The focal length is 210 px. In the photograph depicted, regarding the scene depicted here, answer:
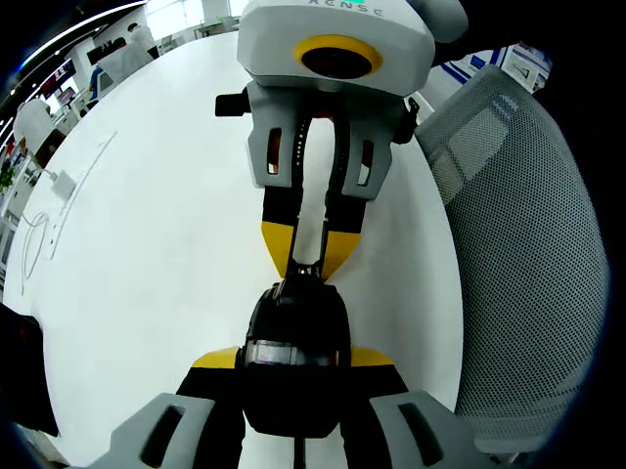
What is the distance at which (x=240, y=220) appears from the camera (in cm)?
18.1

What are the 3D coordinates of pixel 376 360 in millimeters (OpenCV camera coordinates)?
(34, 52, 81)

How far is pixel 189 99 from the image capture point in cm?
28.3

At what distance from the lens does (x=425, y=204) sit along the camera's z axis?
20.0 cm

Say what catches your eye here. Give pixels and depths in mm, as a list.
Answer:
- tape measure [294,311]: 83 mm

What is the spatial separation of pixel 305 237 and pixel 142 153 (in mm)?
279

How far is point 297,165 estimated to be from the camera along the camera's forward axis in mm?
113

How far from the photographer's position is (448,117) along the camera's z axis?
20.1 centimetres

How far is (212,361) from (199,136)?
0.272 meters

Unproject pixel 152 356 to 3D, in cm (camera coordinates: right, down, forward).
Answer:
(-13.0, 9.4, 12.8)

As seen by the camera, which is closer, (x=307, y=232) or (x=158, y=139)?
(x=307, y=232)

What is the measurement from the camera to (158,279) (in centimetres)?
15.5

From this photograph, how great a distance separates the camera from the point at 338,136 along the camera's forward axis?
11.0cm

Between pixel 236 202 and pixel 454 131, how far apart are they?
30.9 cm

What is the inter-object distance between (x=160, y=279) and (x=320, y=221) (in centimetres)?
15.5

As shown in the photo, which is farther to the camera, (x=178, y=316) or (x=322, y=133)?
(x=322, y=133)

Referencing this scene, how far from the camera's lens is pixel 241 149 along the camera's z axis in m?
0.217

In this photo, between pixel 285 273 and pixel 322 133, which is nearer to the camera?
pixel 285 273
